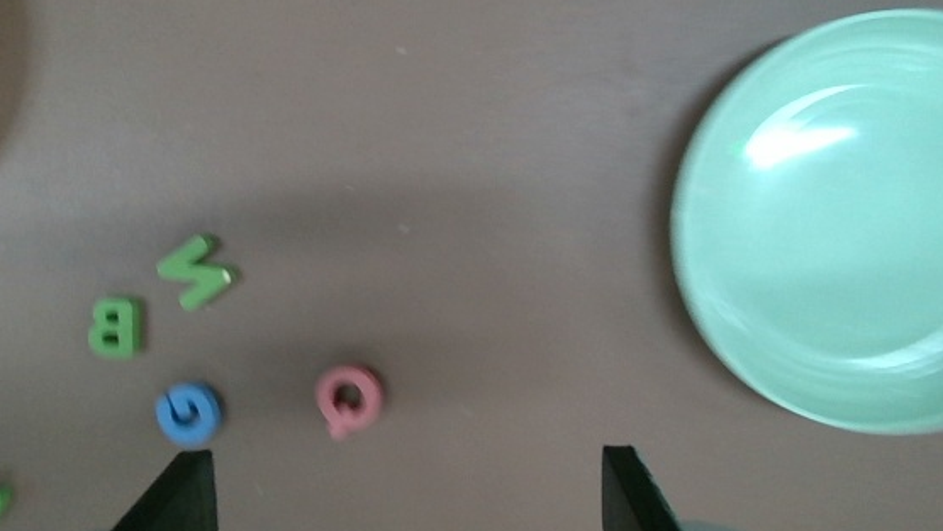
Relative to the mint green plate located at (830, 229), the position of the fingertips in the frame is lower.
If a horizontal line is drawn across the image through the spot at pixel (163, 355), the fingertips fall below it.
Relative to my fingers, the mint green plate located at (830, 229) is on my right.
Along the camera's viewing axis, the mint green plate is 32.5 cm out.
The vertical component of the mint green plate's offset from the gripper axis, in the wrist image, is 3.6 cm up.
